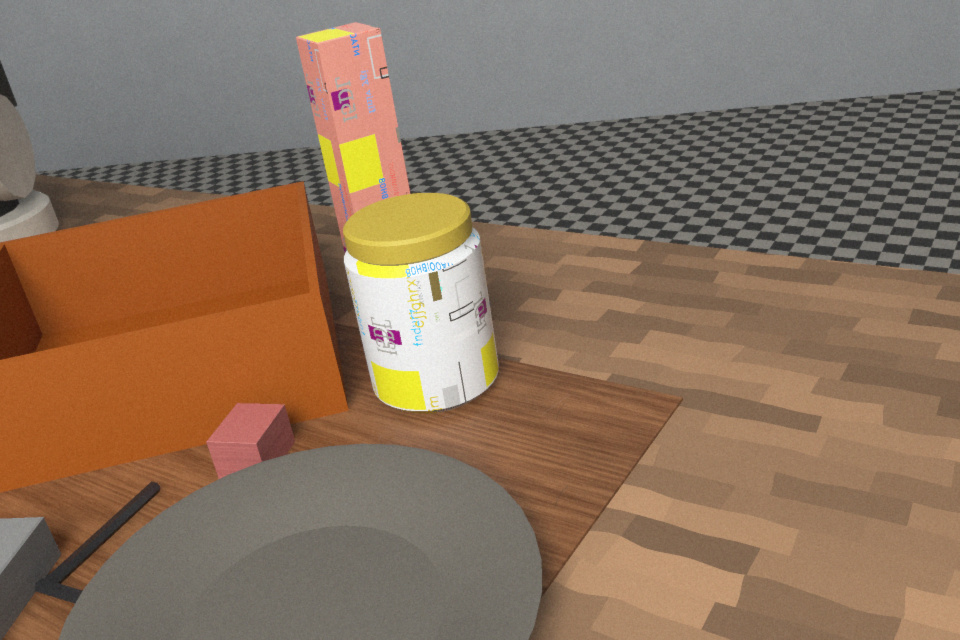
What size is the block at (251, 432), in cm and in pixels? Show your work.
Physical span ≈ 4.8 cm
Opposite edges: (208, 448), (288, 419)
Apparent span = √((288 − 208)² + (448 − 419)²) = 85 px
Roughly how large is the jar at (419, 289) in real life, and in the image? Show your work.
Physical span ≈ 13.2 cm
Opposite edges: (401, 195), (444, 410)
Apparent span = √((444 − 401)² + (410 − 195)²) = 219 px
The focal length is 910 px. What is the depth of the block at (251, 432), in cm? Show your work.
Distance from the camera = focal length × physical span / apparent span = 910 × 4.8 / 85 = 51.4 cm
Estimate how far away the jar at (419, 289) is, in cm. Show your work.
Distance from the camera = focal length × physical span / apparent span = 910 × 13.2 / 219 = 54.8 cm
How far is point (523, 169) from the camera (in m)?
2.906
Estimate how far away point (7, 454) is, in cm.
53.3
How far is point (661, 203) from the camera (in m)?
2.515
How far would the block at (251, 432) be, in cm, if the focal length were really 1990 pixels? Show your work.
Distance from the camera = focal length × physical span / apparent span = 1990 × 4.8 / 85 = 112.4 cm
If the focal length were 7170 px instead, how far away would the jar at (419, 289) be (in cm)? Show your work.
Distance from the camera = focal length × physical span / apparent span = 7170 × 13.2 / 219 = 432.2 cm
